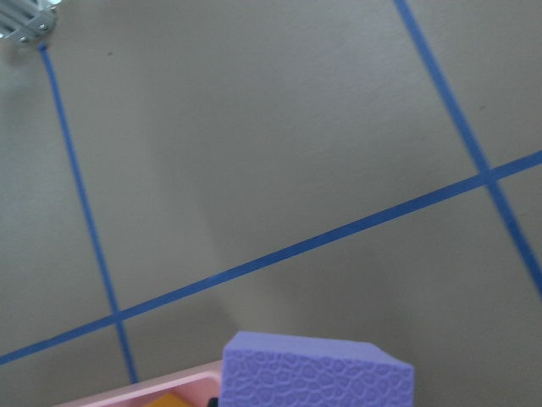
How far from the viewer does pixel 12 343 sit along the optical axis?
1.533 feet

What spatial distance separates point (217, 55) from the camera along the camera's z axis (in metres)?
0.42

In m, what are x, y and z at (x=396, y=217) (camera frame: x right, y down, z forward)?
(0.111, 0.014, 0.345)

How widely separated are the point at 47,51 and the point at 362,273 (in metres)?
0.47

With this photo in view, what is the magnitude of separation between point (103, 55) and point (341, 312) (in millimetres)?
398

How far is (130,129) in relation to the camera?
17.45 inches

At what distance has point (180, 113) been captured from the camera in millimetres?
425

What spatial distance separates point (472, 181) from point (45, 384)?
1.633ft

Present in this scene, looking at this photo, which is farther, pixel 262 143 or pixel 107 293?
pixel 107 293

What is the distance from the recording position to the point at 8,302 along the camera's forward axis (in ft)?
1.56

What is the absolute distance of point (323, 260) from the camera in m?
0.36

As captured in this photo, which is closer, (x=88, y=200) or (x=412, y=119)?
(x=412, y=119)

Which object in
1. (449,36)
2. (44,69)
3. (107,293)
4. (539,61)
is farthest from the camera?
(44,69)

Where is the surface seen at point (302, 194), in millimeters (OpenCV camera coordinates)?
(30, -7, 373)

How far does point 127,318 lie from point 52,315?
0.10 meters

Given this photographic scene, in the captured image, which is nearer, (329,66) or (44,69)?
(329,66)

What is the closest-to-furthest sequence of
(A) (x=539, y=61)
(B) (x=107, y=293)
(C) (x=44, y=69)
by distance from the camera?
(A) (x=539, y=61), (B) (x=107, y=293), (C) (x=44, y=69)

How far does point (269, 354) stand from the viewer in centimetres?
13.8

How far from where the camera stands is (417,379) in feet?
1.07

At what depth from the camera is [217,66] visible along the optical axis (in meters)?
0.42

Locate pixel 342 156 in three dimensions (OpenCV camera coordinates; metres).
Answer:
(0.067, -0.043, 0.365)

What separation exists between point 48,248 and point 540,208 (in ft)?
1.66

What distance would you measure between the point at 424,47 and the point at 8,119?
1.661 feet
